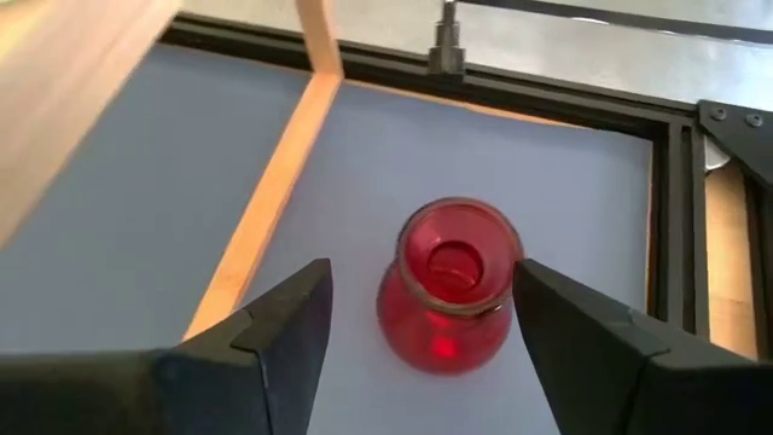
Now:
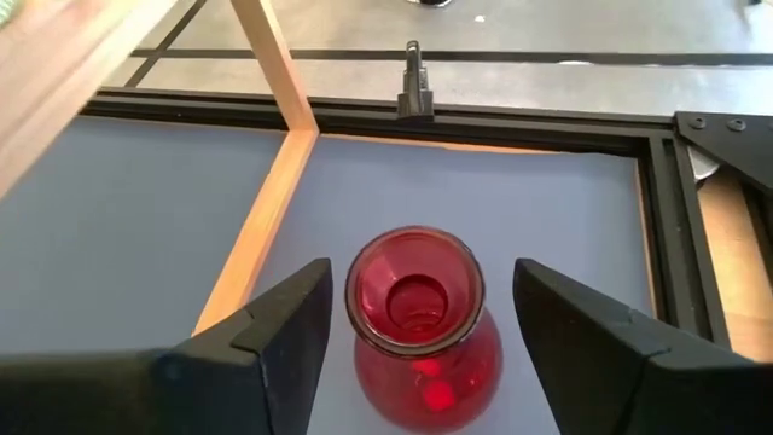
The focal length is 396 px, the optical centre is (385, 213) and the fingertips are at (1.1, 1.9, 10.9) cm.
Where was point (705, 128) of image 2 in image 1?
[725, 120]
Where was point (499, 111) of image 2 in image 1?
[529, 79]
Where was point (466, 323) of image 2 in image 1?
[499, 296]
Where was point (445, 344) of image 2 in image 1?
[473, 310]
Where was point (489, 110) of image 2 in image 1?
[519, 76]
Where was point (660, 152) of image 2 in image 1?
[677, 139]
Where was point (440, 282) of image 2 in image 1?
[479, 252]
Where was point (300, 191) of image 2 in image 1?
[322, 140]
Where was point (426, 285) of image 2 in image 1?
[465, 252]
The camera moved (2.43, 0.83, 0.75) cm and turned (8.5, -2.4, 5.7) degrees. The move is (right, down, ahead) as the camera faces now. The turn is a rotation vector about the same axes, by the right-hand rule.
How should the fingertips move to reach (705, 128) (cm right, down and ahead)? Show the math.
Match in image 1: (725, 120)
Lens distortion: small
Corrected for the turn = (725, 120) rotated by (-8.5, 2.4, -5.7) degrees = (736, 144)
Disparity in x = 736 - 705 = 31 px
Pixels from centre = 736 - 385 = 351 px
Depth = (focal length × move right - pixels from centre × move ahead) / disparity = (396 × 2.43 - 351 × 0.75) / 31 = (962.28 - 263.25) / 31 = 699.03 / 31 = 22.5 cm
Right of the camera ≈ 18.4 cm
Down from the camera ≈ -4.9 cm
From the fingertips = (right, down, depth) - fingertips = (18.4, -4.9, 22.5) - (1.1, 1.9, 10.9) = (17.3, -6.8, 11.6) cm
Between the fingers? no
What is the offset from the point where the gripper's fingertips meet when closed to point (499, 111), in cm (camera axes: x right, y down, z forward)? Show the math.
Match in image 1: (529, 79)
Lens distortion: small
Corrected for the turn = (529, 79) rotated by (-8.5, 2.4, -5.7) degrees = (531, 126)
Disparity in x = 531 - 499 = 32 px
Pixels from centre = 531 - 385 = 146 px
Depth = (focal length × move right - pixels from centre × move ahead) / disparity = (396 × 2.43 - 146 × 0.75) / 32 = (962.28 - 109.5) / 32 = 852.78 / 32 = 26.6 cm
Right of the camera = (x - centre x) × depth / focal length = (499 - 385) × 26.6 / 396 = 7.7 cm
Down from the camera = (y - centre y) × depth / focal length = (111 - 213) × 26.6 / 396 = -6.9 cm
From the fingertips = (right, down, depth) - fingertips = (7.7, -6.9, 26.6) - (1.1, 1.9, 10.9) = (6.6, -8.8, 15.7) cm
Between the fingers? no
